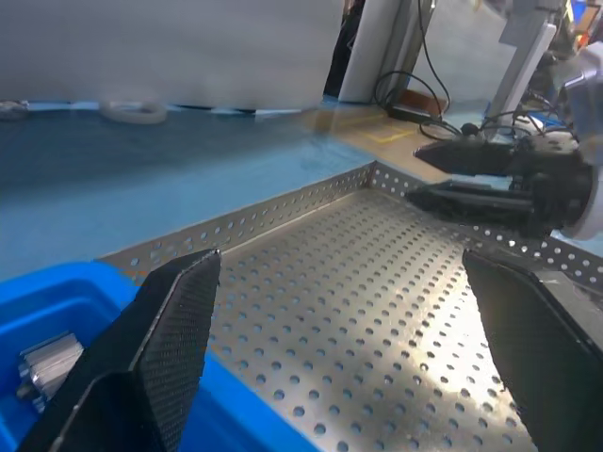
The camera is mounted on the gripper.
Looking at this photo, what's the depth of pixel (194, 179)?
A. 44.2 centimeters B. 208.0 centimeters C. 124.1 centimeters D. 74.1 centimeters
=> A. 44.2 centimeters
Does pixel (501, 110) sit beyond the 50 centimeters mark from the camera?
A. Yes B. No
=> A. Yes
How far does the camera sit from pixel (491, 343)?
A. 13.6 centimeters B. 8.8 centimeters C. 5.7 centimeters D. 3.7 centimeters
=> B. 8.8 centimeters
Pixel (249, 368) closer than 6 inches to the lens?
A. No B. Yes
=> A. No
